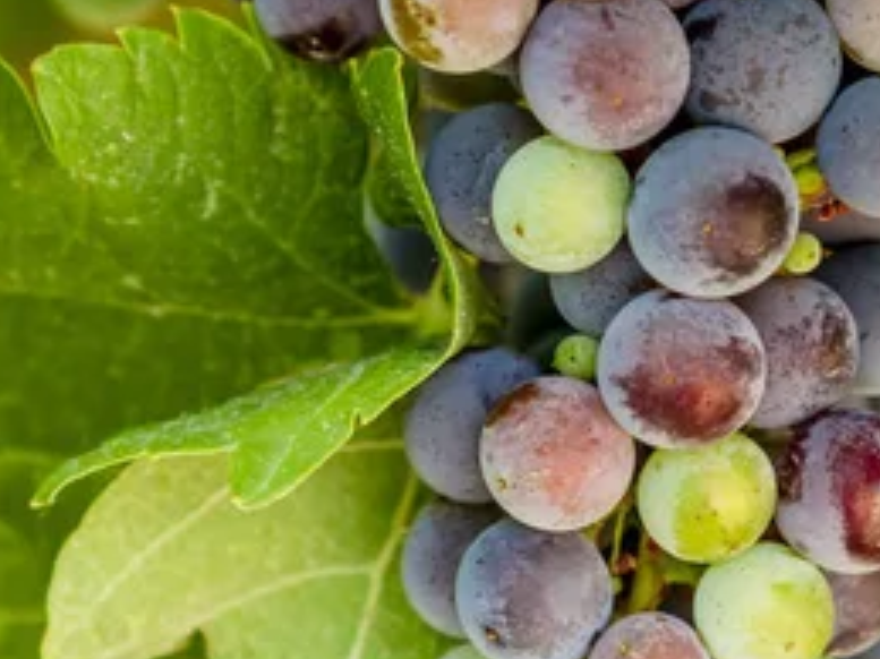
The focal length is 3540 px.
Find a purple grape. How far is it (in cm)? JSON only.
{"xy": [711, 212], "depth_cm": 28.1}
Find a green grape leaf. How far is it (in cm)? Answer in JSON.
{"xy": [317, 392], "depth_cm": 29.6}
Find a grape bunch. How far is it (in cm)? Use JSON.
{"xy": [691, 263], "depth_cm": 28.1}
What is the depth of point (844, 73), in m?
0.297
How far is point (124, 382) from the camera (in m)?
0.324
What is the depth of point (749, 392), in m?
0.284
